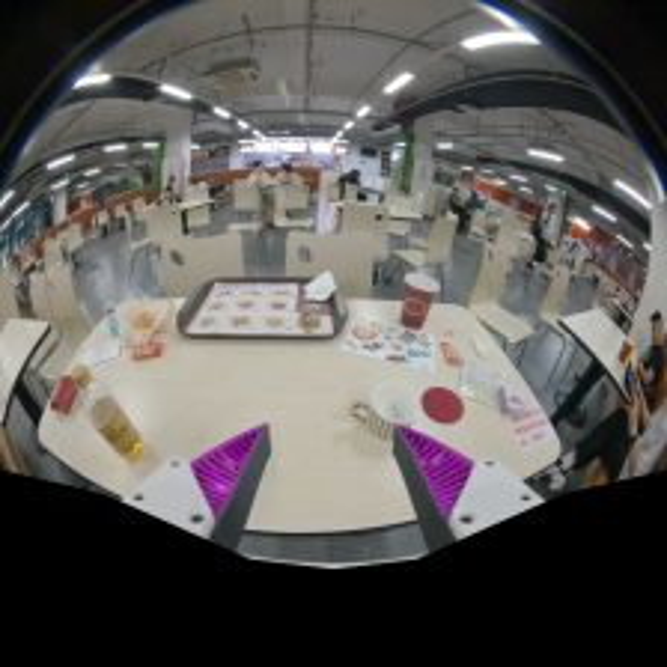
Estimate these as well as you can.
Length of the straight line joining the surface at (x=474, y=150) and the surface at (x=165, y=278)?
[a] 328.6 inches
[b] 622.1 inches
=> a
Give the 3D distance separating the desk seen at (x=284, y=403) and the surface at (x=215, y=492).
[a] 14.6 inches
[b] 5.7 inches
[c] 9.1 inches
[d] 3.5 inches
=> a
Give me the range from the camera to the desk seen at (x=284, y=403).
[a] 17.3 inches
[b] 11.4 inches
=> a
How much extra distance from the camera does the surface at (x=474, y=150) have compared with the surface at (x=463, y=439)?
[a] 332.4 inches
[b] 194.7 inches
=> b
I'd like the distance from the camera to the surface at (x=358, y=180).
[a] 258.3 inches
[b] 180.0 inches
[c] 125.4 inches
[d] 370.7 inches
=> b
